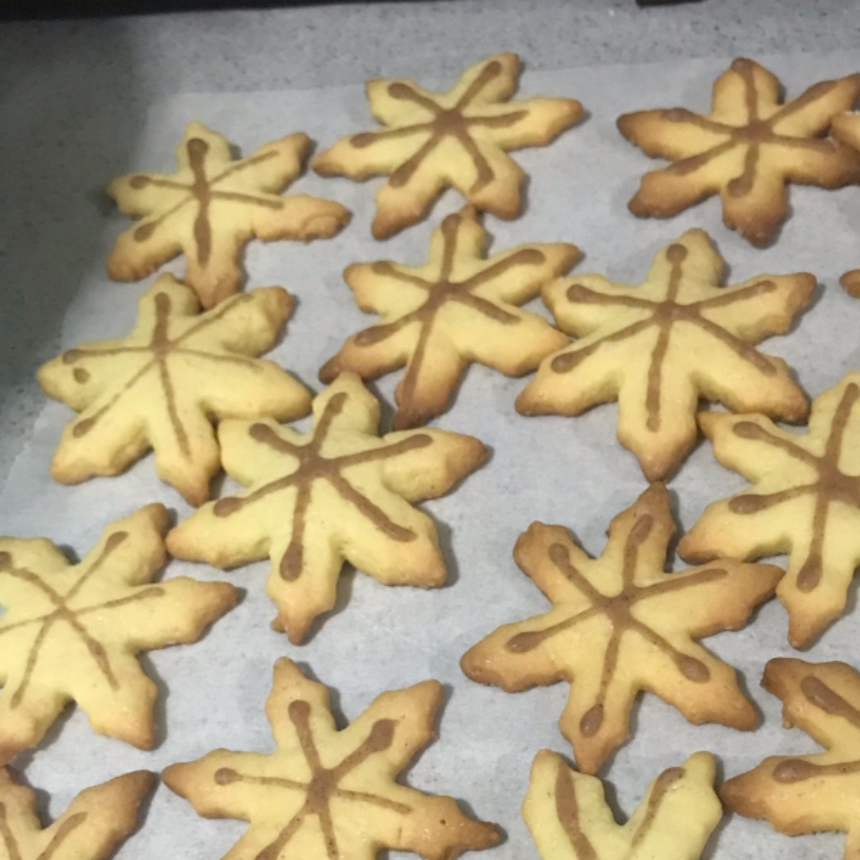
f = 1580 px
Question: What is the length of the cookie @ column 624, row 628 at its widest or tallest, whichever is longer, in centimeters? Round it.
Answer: I make the cookie @ column 624, row 628 about 8 cm.

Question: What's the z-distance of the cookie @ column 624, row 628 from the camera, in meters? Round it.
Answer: 0.40 m.

